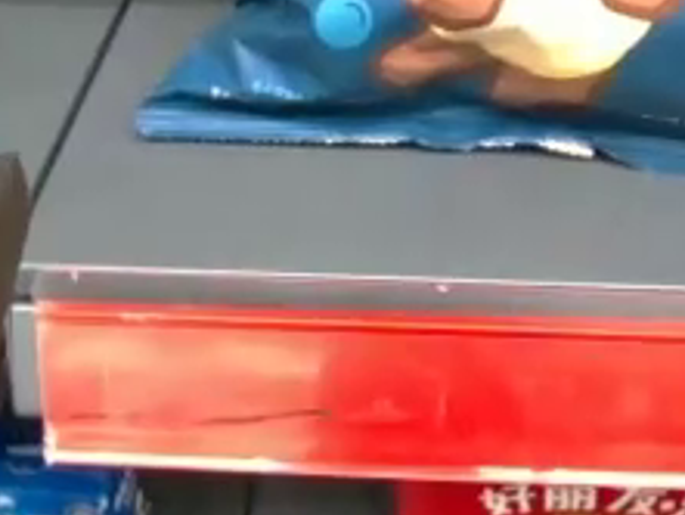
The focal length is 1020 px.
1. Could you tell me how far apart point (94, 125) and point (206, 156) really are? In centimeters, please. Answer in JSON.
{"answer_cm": 3.7}
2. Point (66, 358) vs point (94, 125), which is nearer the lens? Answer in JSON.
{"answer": "point (66, 358)"}
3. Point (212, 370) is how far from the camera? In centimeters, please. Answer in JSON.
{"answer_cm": 25.0}
